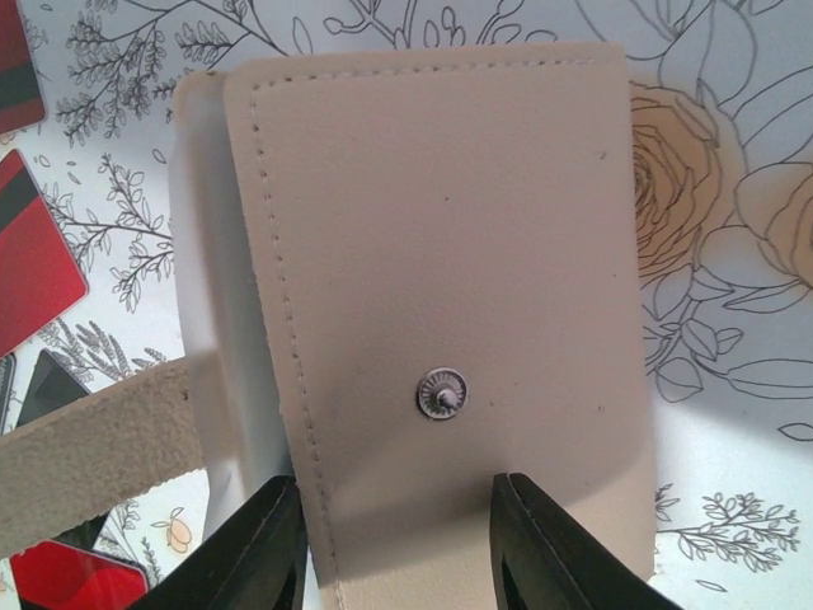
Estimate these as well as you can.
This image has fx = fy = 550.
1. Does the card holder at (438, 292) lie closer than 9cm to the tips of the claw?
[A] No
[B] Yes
[B] Yes
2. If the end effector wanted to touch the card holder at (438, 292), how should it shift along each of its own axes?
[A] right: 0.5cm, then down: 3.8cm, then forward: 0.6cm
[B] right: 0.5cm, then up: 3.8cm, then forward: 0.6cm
[B] right: 0.5cm, then up: 3.8cm, then forward: 0.6cm
